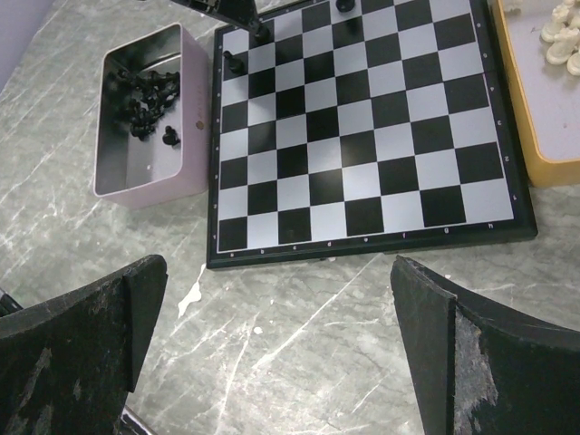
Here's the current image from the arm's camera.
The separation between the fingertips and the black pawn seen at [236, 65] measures 33.7 cm.
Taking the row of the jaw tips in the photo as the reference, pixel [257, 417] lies below it.
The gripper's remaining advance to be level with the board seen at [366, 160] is 17.9 cm.
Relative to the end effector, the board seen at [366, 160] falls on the right.
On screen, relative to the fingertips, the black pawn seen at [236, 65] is higher.
